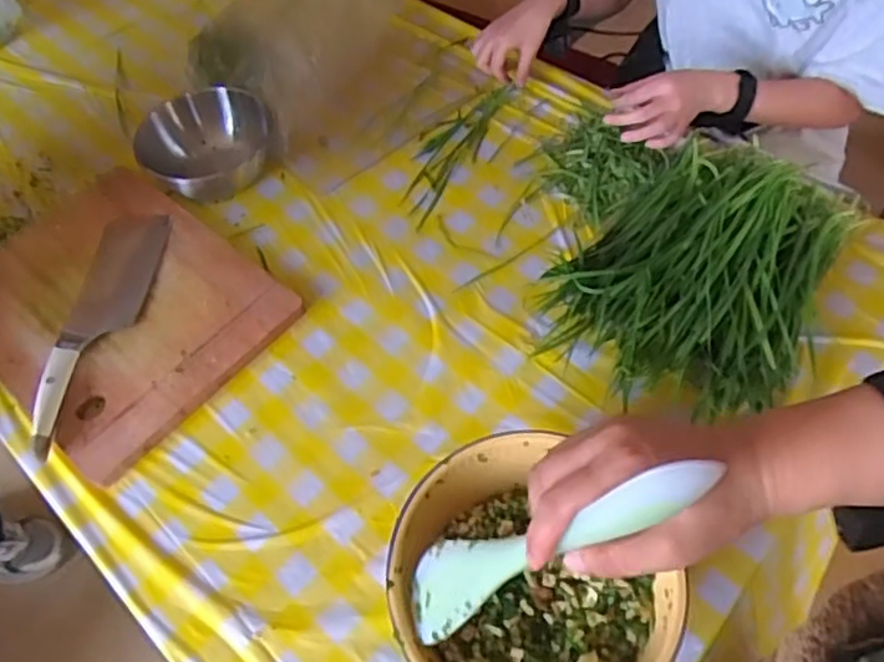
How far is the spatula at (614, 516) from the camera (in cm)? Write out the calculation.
Opposite edges: (415, 627), (720, 463)
True span ≈ 19.5 cm
Span in pixels = sqrt((720 - 415)^2 + (627 - 463)^2) = 346 px
Focal length ≈ 740 px
Distance from the camera = focal length * true span / span in pixels = 740 * 19.5 / 346 = 41.7 cm
